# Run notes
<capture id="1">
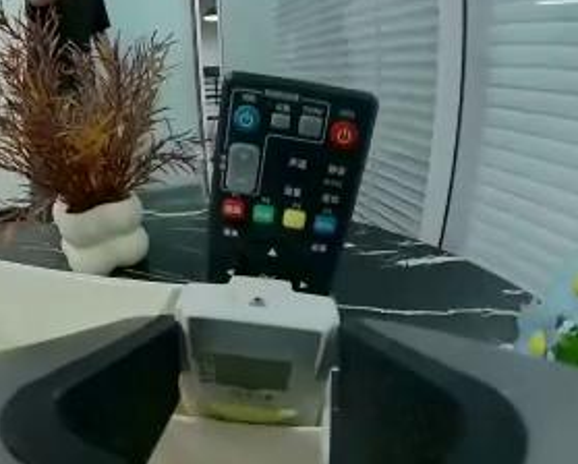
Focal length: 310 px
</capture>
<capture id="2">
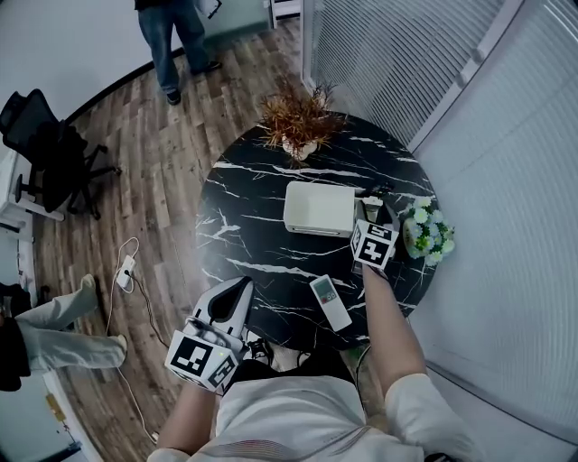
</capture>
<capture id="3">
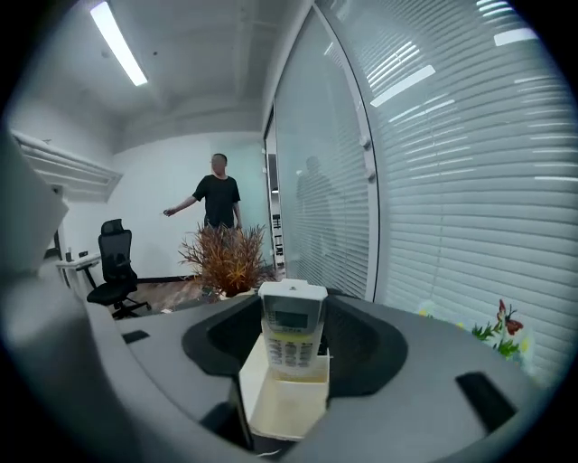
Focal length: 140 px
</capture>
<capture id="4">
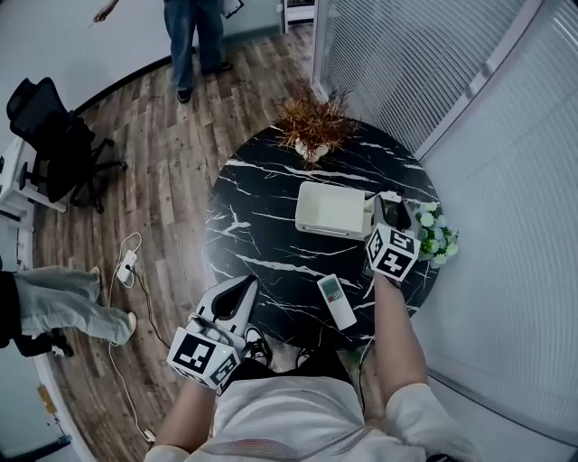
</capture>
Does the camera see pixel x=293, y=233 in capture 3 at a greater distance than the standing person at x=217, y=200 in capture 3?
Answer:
nope
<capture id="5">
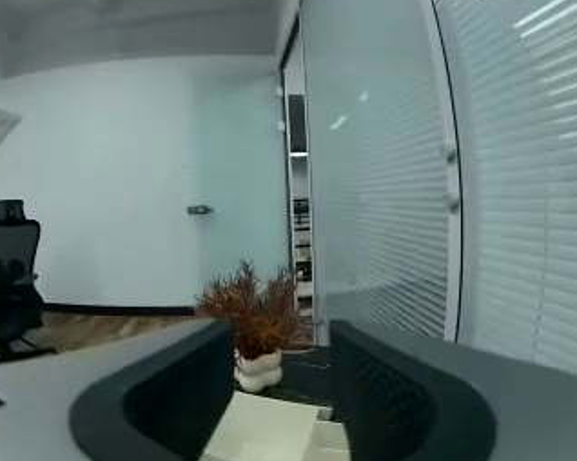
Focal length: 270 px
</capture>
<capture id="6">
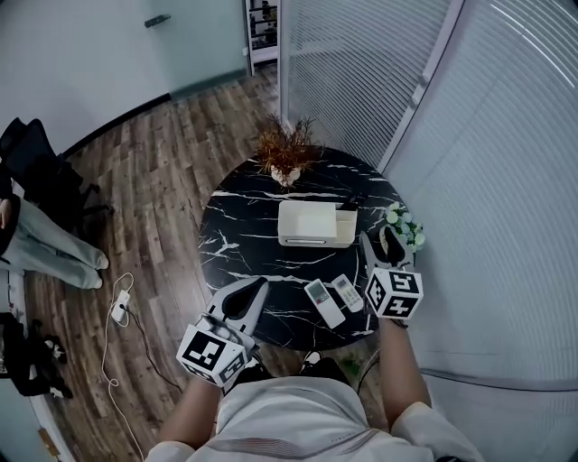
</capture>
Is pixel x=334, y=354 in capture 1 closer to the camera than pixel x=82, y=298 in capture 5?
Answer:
yep
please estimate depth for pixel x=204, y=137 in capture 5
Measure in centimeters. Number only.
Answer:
228.6
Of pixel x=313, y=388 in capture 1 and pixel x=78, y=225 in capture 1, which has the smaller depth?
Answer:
pixel x=313, y=388 in capture 1
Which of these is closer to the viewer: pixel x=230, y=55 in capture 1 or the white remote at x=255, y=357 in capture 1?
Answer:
white remote at x=255, y=357 in capture 1
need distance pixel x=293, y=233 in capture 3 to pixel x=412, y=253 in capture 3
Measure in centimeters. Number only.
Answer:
87.8
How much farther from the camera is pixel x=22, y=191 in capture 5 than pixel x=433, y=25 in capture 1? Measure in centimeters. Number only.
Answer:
176.8
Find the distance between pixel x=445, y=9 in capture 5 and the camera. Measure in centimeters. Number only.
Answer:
40.9
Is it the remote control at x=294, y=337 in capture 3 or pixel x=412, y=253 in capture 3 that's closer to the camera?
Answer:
remote control at x=294, y=337 in capture 3
